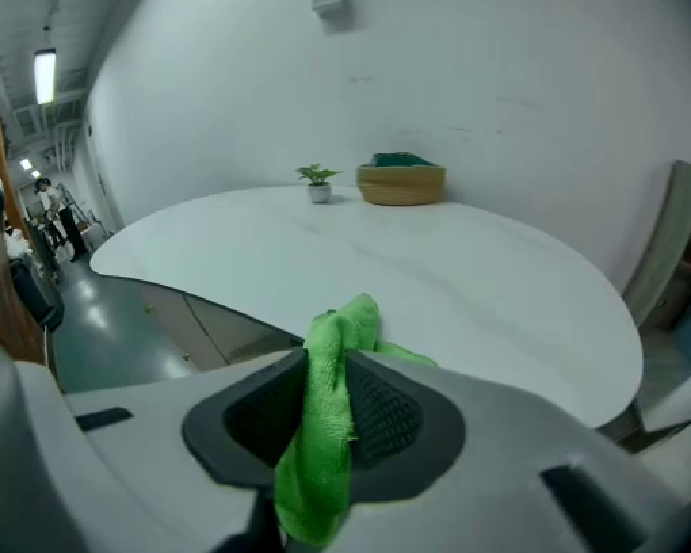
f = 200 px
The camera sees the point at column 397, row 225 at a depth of 14.3 inches.
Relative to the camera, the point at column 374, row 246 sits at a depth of 12.0 inches.
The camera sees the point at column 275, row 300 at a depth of 8.5 inches.
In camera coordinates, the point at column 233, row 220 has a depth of 16.6 inches.
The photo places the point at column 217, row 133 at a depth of 24.9 inches.
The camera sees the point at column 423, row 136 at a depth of 17.5 inches.
